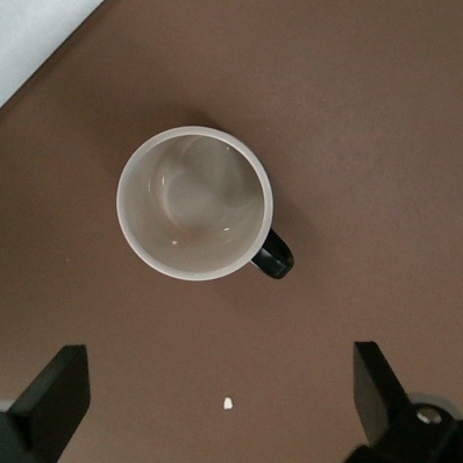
(1) How far must the end effector travel sideways and vertically to aim directly at the mug near column 193, row 189, in centimetres?
Solution: left by 3.3, up by 3.5
(2) How far must you still advance to be level with the mug near column 193, row 189, in centimetres?
Solution: 19.6
